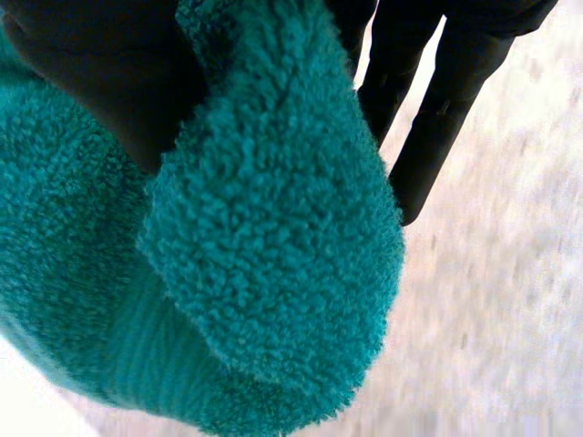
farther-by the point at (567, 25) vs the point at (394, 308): 0.12 meters
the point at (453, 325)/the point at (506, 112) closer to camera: the point at (453, 325)
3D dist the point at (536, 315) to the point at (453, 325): 0.11 meters
